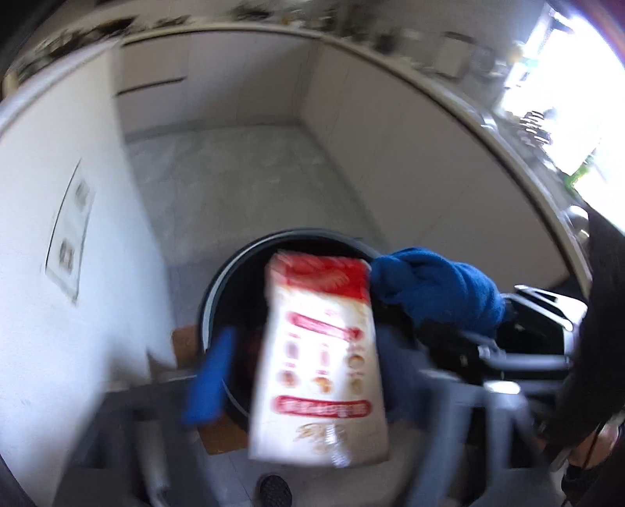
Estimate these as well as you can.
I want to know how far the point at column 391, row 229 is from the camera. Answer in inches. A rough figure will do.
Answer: 42 in
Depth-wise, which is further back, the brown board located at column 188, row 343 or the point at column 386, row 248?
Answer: the point at column 386, row 248
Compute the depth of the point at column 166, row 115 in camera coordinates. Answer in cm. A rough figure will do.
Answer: 115 cm
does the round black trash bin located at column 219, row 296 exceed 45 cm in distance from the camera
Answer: no
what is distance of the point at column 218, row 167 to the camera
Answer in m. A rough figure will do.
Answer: 1.22 m
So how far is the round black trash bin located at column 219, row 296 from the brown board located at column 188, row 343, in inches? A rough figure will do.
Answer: 10 in
